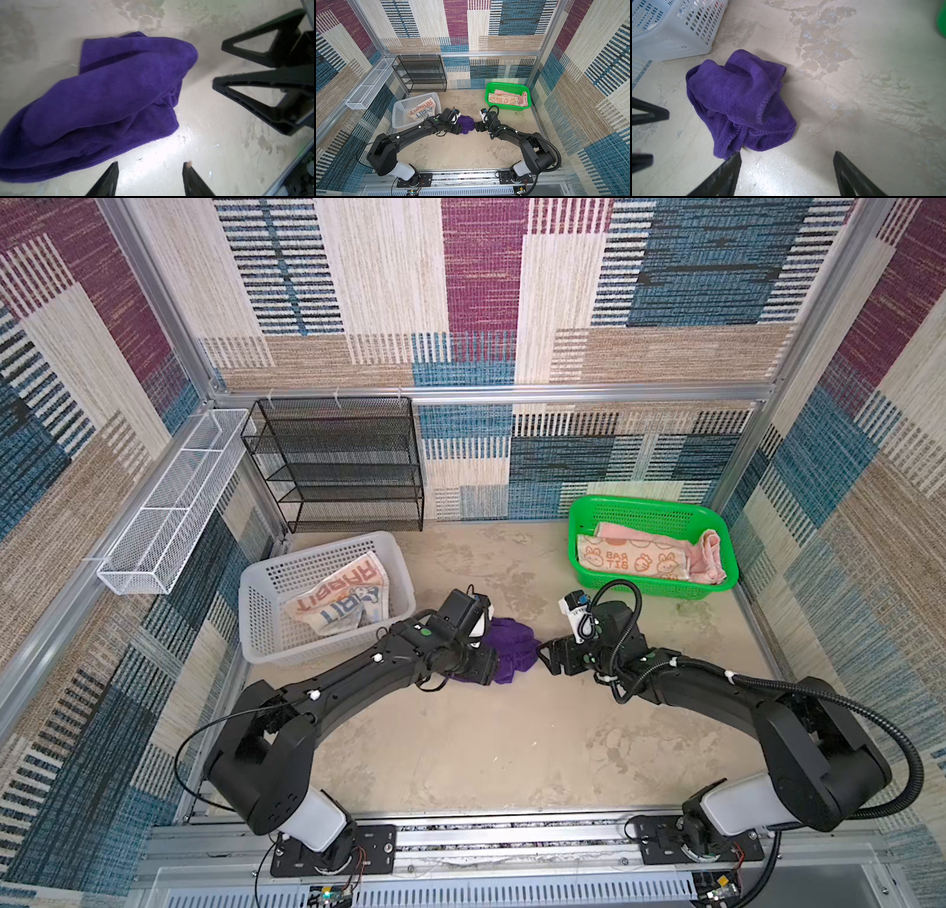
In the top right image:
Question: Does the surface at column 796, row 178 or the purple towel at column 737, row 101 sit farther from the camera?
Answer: the surface at column 796, row 178

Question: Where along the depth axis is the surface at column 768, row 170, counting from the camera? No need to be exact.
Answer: approximately 16 centimeters

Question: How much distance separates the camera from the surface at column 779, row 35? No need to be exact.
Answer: approximately 24 centimeters

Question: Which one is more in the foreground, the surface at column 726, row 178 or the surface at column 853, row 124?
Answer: the surface at column 726, row 178

